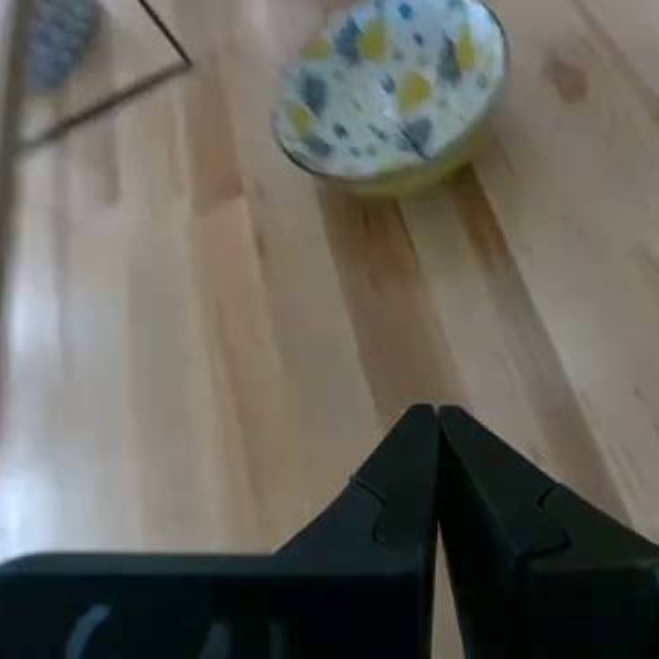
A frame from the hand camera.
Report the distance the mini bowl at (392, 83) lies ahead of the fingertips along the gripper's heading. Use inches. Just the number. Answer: 10.4
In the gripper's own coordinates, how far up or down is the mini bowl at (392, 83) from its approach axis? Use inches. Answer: up: 2.9
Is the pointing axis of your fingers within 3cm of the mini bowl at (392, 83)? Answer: No.
